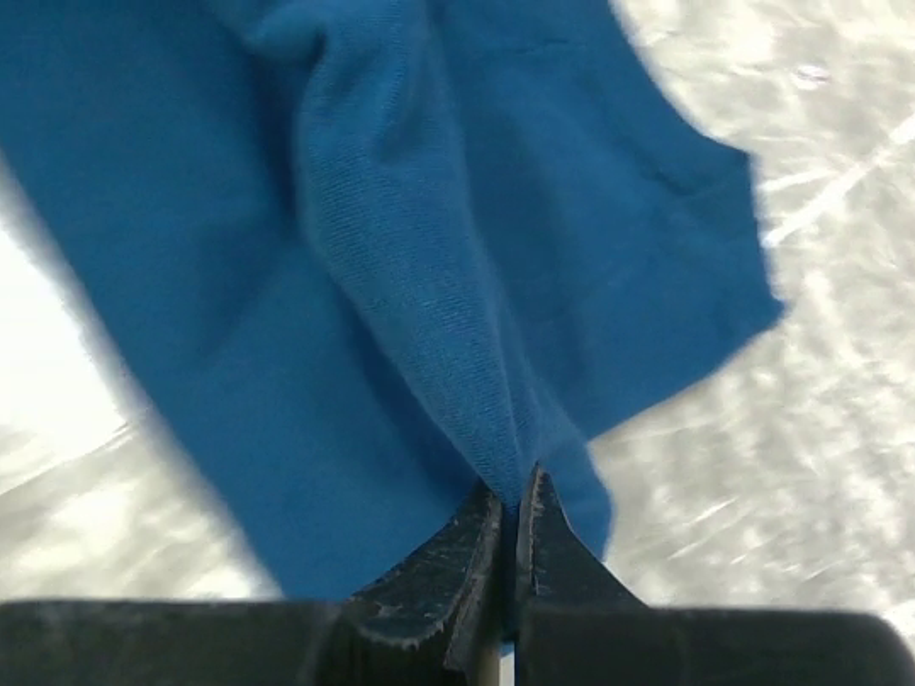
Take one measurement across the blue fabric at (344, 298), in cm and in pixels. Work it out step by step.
True size: about 25.0 cm
Edges: (90, 298), (774, 298)
Size in the image = 774 - 90 = 684 px
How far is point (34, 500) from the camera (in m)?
0.22
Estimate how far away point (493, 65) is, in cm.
24.0
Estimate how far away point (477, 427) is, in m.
0.14
